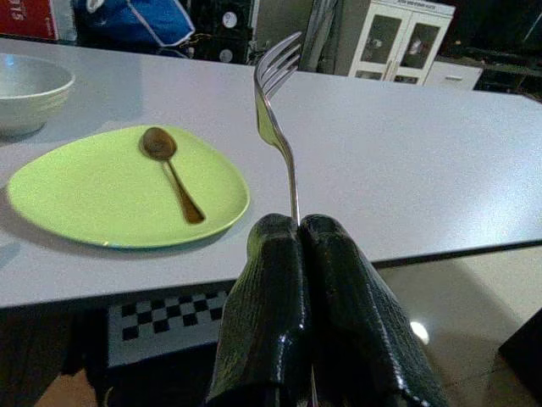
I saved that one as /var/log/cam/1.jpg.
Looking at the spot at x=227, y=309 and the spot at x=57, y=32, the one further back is the spot at x=57, y=32.
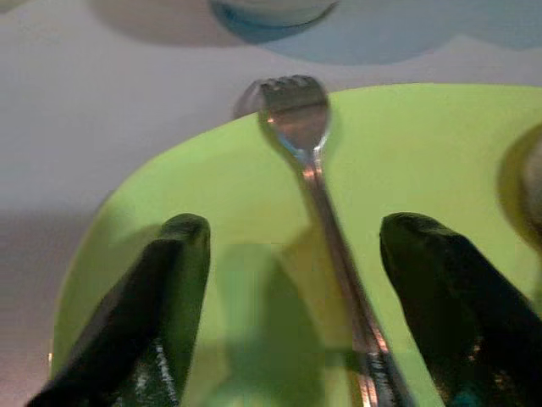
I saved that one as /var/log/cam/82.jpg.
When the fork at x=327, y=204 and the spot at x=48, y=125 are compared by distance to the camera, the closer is the fork at x=327, y=204.
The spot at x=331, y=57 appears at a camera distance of 7.0in.
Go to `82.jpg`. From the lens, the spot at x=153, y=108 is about 6.2in away.
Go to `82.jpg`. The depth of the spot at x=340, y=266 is 4.3in.
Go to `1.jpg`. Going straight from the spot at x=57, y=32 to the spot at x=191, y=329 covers 27.9in.
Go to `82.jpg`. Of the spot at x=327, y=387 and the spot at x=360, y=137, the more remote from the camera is the spot at x=360, y=137.
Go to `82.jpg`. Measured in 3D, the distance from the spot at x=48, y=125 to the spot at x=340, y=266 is 5.5in.
